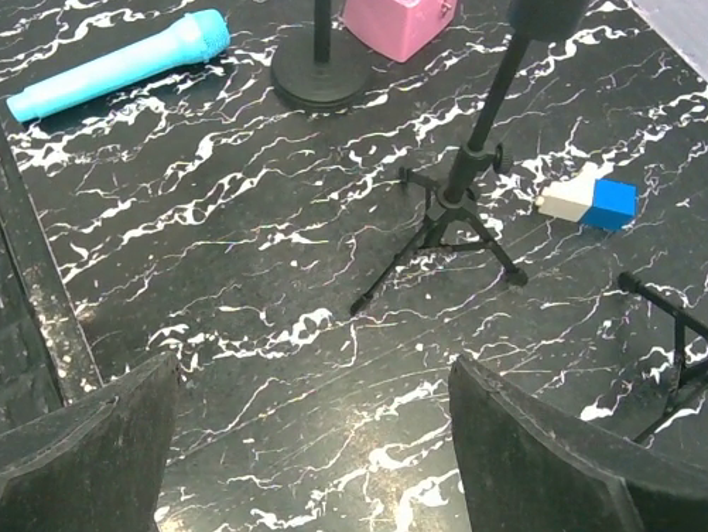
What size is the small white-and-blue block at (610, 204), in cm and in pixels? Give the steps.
Physical size ≈ 4.4 cm
Opposite edges: (605, 229), (616, 182)
Size in pixels = √((616 − 605)² + (229 − 182)²) = 48 px
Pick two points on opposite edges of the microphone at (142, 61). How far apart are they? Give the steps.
Physical size ≈ 23.3 cm
Opposite edges: (17, 119), (225, 24)
Size in pixels = √((225 − 17)² + (119 − 24)²) = 229 px
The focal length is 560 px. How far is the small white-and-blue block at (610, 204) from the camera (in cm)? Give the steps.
Distance = focal length × physical size / size in pixels = 560 × 4.4 / 48 = 51.3 cm
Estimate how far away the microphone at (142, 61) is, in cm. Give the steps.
Distance = focal length × physical size / size in pixels = 560 × 23.3 / 229 = 57.0 cm
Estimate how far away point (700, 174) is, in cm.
56.0
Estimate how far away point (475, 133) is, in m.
0.358
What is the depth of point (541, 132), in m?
0.577
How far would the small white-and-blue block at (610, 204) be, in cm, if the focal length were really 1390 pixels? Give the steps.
Distance = focal length × physical size / size in pixels = 1390 × 4.4 / 48 = 127.4 cm
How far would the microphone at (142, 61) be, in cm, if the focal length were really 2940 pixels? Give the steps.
Distance = focal length × physical size / size in pixels = 2940 × 23.3 / 229 = 299.1 cm
